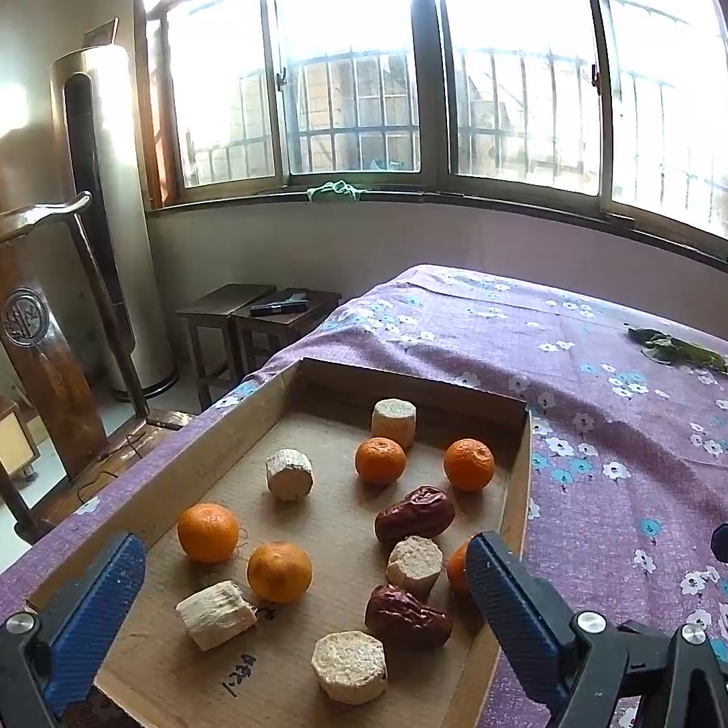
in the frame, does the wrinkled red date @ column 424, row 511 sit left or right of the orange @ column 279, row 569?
right
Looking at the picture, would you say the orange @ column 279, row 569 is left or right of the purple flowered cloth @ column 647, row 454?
left
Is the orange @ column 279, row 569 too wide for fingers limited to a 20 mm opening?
yep
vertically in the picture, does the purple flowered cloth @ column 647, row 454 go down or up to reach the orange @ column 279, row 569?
down
